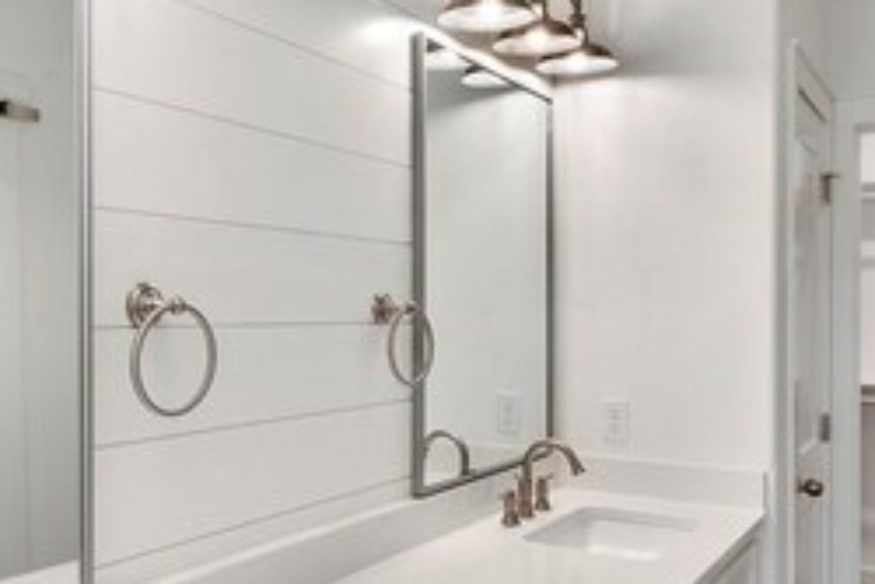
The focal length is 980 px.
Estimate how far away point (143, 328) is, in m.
1.484
